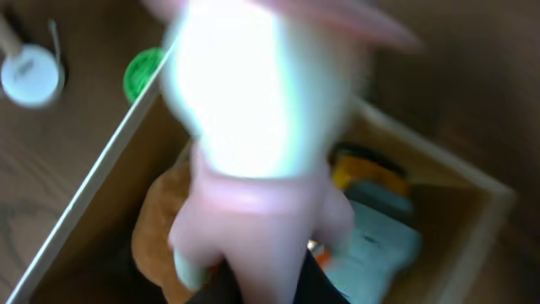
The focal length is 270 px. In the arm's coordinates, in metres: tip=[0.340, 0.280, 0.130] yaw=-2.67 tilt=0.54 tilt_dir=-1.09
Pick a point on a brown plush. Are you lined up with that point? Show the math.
Brown plush: pixel (170, 189)
Spot straight below the gripper: (266, 251)
Offset right in the picture ≈ -0.062 m
Offset up in the picture ≈ 0.018 m
Picture right, in the arm's axes = (cos(yaw), sin(yaw)) = (cos(-2.67), sin(-2.67)) = (-0.891, -0.454)
Picture up, in the arm's axes = (-sin(yaw), cos(yaw)) = (0.454, -0.891)
Move = offset right × picture right + offset up × picture up = -0.062 × (-0.891, -0.454) + 0.018 × (0.454, -0.891) = (0.063, 0.012) m
Goal = tip + move = (0.340, 0.280) + (0.063, 0.012) = (0.403, 0.292) m
Length of the move = √(0.063² + 0.012²) = 0.064 m
Lined up (within 0.02 m)? 0.064 ≥ 0.02, so no
